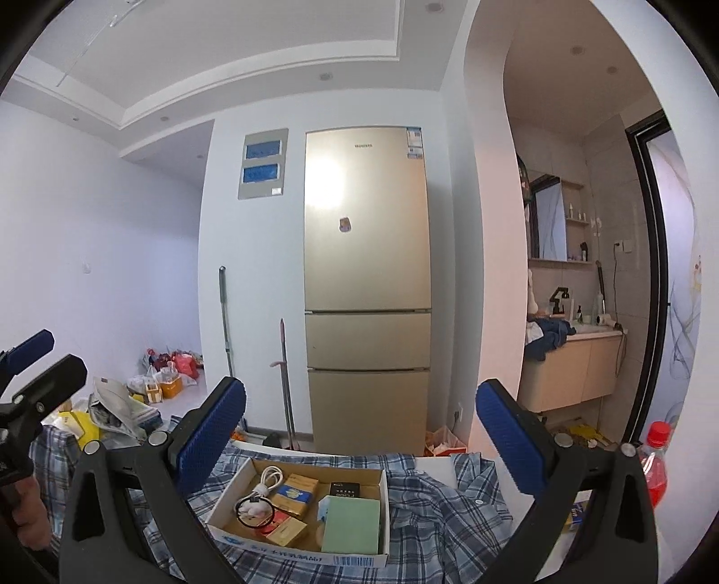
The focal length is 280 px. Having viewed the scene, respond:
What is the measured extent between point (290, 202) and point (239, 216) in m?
0.364

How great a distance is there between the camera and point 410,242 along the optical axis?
108.1 centimetres

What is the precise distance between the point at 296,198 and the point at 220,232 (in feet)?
1.889

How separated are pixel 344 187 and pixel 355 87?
111.8 centimetres

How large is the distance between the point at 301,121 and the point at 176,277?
8.042 feet

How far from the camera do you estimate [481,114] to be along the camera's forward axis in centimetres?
107.1

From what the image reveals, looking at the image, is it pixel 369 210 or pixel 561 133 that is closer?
pixel 369 210

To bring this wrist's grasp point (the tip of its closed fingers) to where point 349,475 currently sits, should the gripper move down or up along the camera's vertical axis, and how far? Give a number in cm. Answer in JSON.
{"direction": "down", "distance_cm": 25.7}

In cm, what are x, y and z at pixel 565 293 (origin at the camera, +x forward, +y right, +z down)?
(131.8, 123.7, -3.9)

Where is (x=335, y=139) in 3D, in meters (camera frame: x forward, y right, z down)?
(1.068, -0.102, -0.705)

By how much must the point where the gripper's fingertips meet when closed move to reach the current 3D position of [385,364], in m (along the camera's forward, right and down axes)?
(0.985, 0.110, 0.227)

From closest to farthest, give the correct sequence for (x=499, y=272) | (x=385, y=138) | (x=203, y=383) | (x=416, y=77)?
(x=385, y=138) < (x=499, y=272) < (x=416, y=77) < (x=203, y=383)

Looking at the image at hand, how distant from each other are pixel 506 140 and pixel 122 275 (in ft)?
10.938

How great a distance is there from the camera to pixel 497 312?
1141mm

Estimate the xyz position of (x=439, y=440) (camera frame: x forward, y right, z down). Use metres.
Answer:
(1.371, 0.458, 0.791)

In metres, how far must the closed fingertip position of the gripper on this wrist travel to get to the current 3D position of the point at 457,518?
0.313

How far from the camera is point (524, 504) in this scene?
11.53 inches

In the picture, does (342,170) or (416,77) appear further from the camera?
(416,77)

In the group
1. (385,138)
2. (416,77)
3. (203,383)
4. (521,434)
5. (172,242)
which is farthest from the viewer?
(172,242)

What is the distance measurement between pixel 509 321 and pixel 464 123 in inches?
40.78

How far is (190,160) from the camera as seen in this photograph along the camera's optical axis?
229.5 cm

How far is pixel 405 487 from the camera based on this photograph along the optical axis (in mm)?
379

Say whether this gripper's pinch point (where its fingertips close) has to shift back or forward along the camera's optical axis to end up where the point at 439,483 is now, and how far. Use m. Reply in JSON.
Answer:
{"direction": "forward", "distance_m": 0.222}

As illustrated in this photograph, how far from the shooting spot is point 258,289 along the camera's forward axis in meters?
1.662

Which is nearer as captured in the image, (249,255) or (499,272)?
(499,272)

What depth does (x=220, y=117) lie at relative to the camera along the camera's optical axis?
1600 mm

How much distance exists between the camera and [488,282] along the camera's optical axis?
1138mm
